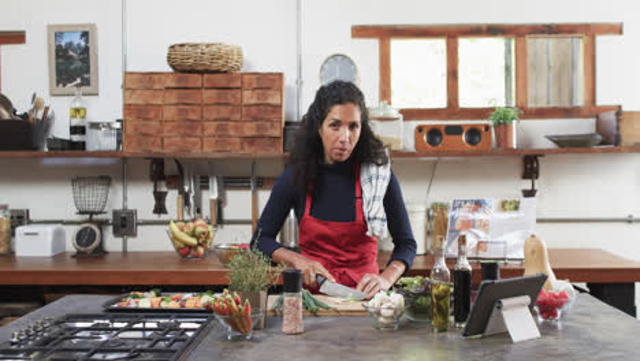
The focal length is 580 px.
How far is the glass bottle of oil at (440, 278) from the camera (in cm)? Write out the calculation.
Edge pixels: (440, 236), (440, 332)
Real span ~ 27.7 cm
Apparent span = 332 - 236 = 96 px
Distance = focal length * real span / apparent span = 580 * 27.7 / 96 = 167.4 cm
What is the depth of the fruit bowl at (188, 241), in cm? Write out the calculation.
Edge pixels: (168, 235), (214, 235)
Real span ~ 27.6 cm
Apparent span = 214 - 168 = 46 px
Distance = focal length * real span / apparent span = 580 * 27.6 / 46 = 348.0 cm
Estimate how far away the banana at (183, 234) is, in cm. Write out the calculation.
Edge pixels: (169, 223), (197, 245)
Real span ~ 21.0 cm
Apparent span = sqrt((197 - 169)**2 + (245 - 223)**2) = 36 px
Distance = focal length * real span / apparent span = 580 * 21.0 / 36 = 338.3 cm
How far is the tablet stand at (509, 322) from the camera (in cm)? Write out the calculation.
Edge pixels: (483, 334), (540, 334)
Real span ~ 15.7 cm
Apparent span = 540 - 483 = 57 px
Distance = focal length * real span / apparent span = 580 * 15.7 / 57 = 159.8 cm
